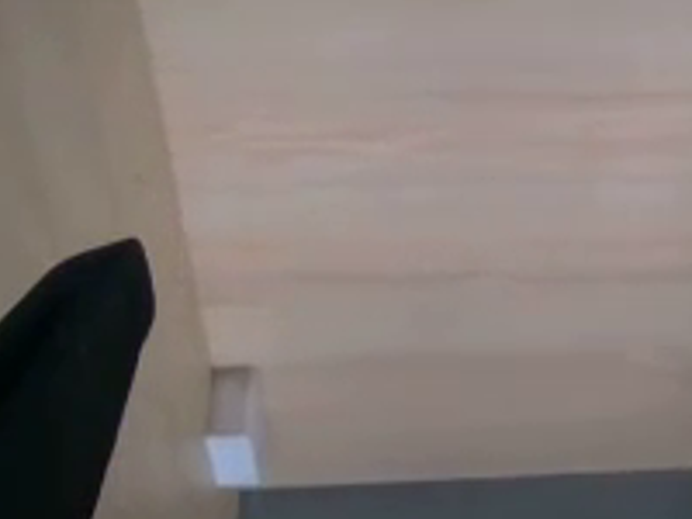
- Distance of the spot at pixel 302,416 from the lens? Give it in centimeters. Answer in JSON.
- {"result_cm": 116.3}
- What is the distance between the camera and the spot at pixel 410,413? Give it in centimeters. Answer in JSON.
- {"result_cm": 116.2}
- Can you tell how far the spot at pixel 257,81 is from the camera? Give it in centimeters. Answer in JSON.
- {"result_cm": 88.3}
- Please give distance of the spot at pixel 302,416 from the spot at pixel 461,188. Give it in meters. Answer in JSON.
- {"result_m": 0.327}
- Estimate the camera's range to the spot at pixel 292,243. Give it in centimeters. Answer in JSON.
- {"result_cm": 99.9}
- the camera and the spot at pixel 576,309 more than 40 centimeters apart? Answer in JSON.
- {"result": true}
